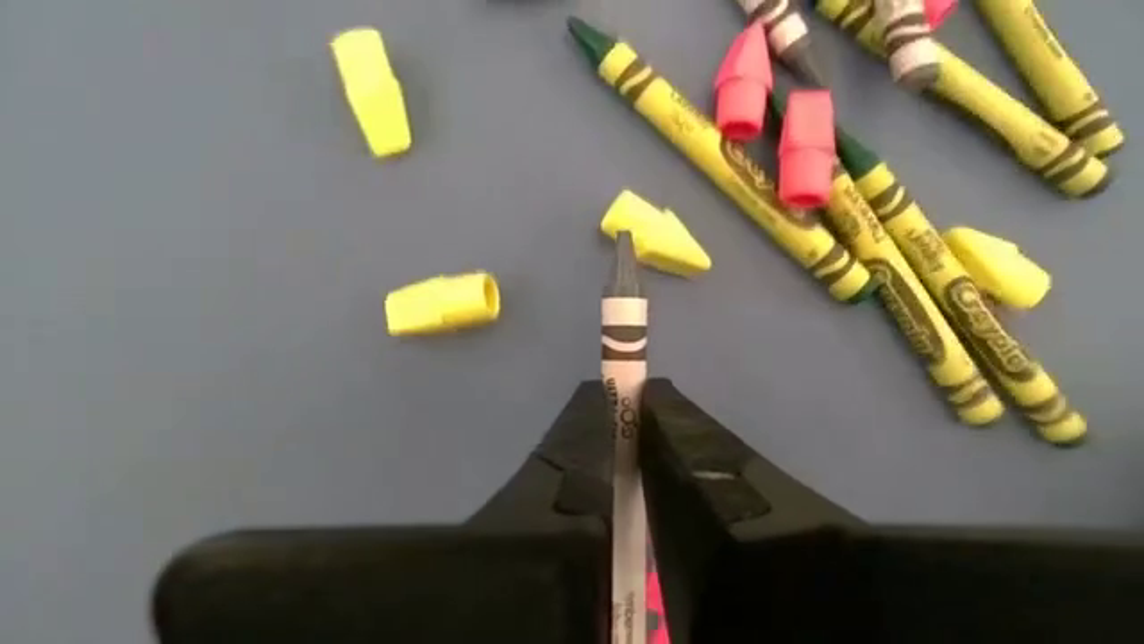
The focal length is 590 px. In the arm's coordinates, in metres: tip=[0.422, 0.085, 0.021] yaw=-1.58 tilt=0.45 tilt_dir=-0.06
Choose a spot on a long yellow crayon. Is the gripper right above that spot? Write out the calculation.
Long yellow crayon: at (1055, 77)
Going straight down, the gripper lands at: (617, 414)
Offset right in the image ≈ 0.102 m
Offset up in the image ≈ 0.078 m
Image right, in the arm's axes = (cos(yaw), sin(yaw)) = (cos(-1.58), sin(-1.58)) = (-0.009, -1.000)
Image up, in the arm's axes = (-sin(yaw), cos(yaw)) = (1.000, -0.009)
Move = offset right * image right + offset up * image up = 0.102 * (-0.009, -1.000) + 0.078 * (1.000, -0.009) = (0.077, -0.103) m
Target = tip + move = (0.422, 0.085) + (0.077, -0.103) = (0.499, -0.018) m
Length of the move = sqrt(0.077^2 + (-0.103)^2) = 0.129 m
Lined up (within 0.02 m)? 0.129 >= 0.02, so no
